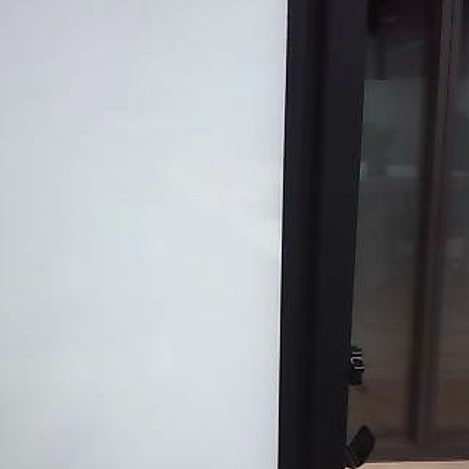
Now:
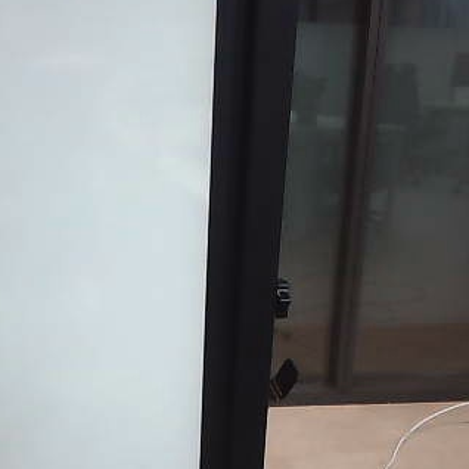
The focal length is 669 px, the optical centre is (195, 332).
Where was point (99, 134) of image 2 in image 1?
[176, 209]
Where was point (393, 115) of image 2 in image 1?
[466, 164]
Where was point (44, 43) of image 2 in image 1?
[126, 128]
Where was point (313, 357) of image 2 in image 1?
[392, 411]
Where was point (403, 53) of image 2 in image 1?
out of view
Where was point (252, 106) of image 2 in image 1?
[324, 177]
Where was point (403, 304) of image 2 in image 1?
out of view
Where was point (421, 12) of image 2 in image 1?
out of view
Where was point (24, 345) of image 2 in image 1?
[105, 410]
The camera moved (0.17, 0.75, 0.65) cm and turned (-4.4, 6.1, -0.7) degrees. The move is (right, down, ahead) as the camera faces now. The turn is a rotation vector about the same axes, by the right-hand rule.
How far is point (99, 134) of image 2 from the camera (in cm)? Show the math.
In image 1: (176, 209)
Lens distortion: small
Without the rotation = (176, 209) rotated by (4.4, -6.1, 0.7) degrees = (105, 153)
Disparity in y = 153 − 134 = 19 px
Pixels from centre = 153 − 332 = -179 px
Depth = (focal length × move down − pixels from centre × move ahead) / disparity = (669 × 0.75 − (-179) × 0.65) / 19 = (501.75 − (-116.35)) / 19 = 618.1 / 19 = 32.5 cm
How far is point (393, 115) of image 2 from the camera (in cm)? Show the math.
In image 1: (466, 164)
Lens distortion: small
Without the rotation = (466, 164) rotated by (4.4, -6.1, 0.7) degrees = (393, 118)
Disparity in y = 118 − 115 = 3 px, too small to triangulate
Depth by eye ≈ 201.3 cm
